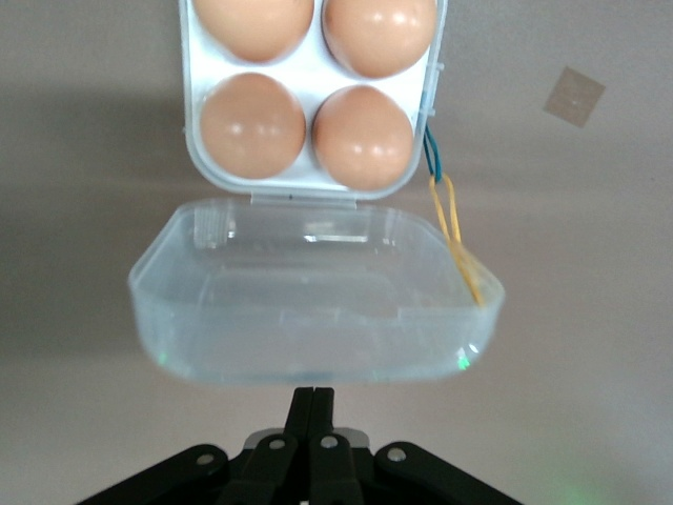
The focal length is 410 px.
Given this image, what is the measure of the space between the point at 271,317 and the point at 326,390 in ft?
0.15

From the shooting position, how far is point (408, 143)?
6.50 inches

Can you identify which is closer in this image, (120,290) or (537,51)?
(537,51)

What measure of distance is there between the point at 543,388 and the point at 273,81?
0.30m

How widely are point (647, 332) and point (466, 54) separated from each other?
0.26 metres

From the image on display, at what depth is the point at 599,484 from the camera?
1.319ft

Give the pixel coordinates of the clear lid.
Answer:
[315,304]

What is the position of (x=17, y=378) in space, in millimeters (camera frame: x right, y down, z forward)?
(-193, 73, 242)

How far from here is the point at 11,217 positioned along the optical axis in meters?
0.20

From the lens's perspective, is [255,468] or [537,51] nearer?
[255,468]

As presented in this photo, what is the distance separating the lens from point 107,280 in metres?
0.22

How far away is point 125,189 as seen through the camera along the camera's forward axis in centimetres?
20.4

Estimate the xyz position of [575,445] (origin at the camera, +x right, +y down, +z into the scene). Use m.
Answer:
(0.214, 0.171, 0.366)

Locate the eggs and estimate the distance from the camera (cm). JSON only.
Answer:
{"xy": [253, 123], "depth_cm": 15.2}

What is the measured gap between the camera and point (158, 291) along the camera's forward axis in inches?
5.88

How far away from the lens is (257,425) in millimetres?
292

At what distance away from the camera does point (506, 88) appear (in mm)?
212

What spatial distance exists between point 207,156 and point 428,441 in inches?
11.07

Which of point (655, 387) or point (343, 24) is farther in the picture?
point (655, 387)
